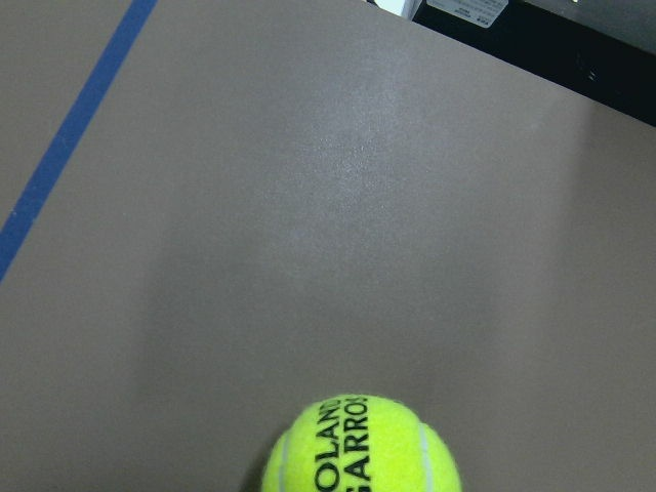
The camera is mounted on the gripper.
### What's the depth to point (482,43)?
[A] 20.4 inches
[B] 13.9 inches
[B]

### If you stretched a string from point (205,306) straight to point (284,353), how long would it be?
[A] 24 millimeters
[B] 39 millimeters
[B]

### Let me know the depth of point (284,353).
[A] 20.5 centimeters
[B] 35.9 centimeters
[A]

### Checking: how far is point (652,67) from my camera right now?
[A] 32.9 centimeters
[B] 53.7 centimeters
[A]

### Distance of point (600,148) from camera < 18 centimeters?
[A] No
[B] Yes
[A]

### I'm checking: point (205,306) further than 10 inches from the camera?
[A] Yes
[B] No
[B]

